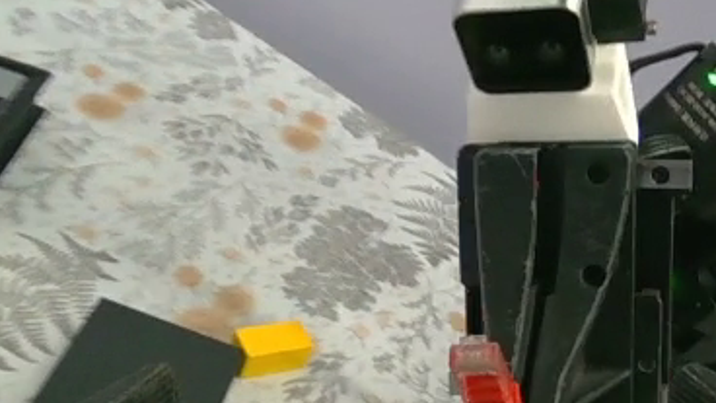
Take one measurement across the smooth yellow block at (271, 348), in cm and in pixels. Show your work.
Physical span ≈ 4.7 cm
Edges: (244, 353), (311, 342)
Apparent span = √((311 − 244)² + (353 − 342)²) = 68 px
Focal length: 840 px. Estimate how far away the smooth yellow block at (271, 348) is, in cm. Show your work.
Distance from the camera = focal length × physical span / apparent span = 840 × 4.7 / 68 = 58.1 cm
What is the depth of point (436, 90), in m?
0.924
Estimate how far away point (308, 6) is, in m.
0.951
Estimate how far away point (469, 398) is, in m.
0.205
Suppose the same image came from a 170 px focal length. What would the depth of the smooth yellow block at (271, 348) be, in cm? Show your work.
Distance from the camera = focal length × physical span / apparent span = 170 × 4.7 / 68 = 11.8 cm
